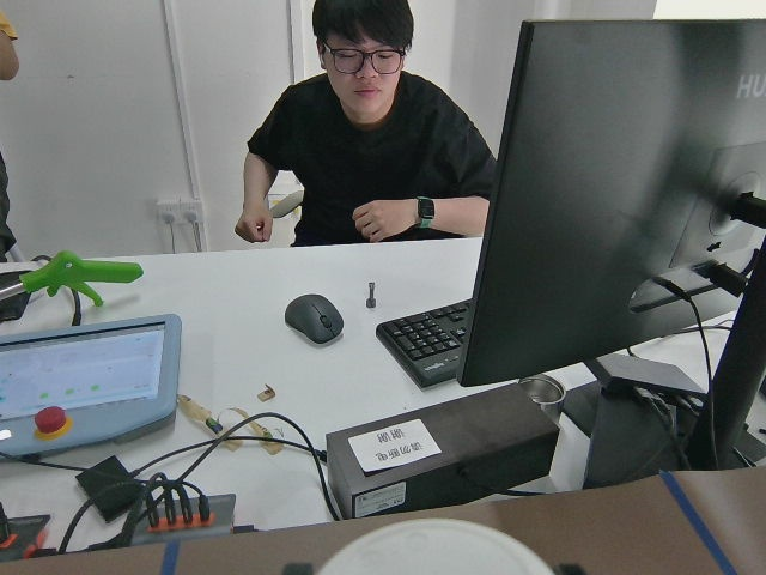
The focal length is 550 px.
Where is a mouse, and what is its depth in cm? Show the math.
Location: (309, 312)
Edge pixels: (304, 334), (327, 300)
Size in pixels = √((327 - 304)² + (334 - 300)²) = 41 px
True size ≈ 6.2 cm
Depth = focal length · true size / size in pixels = 550 · 6.2 / 41 = 83.2 cm
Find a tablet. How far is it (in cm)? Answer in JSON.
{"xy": [99, 382], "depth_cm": 67.0}
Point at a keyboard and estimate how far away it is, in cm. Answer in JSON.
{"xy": [424, 340], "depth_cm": 77.8}
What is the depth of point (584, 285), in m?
0.49
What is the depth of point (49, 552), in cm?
47.9
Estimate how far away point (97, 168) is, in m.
2.09
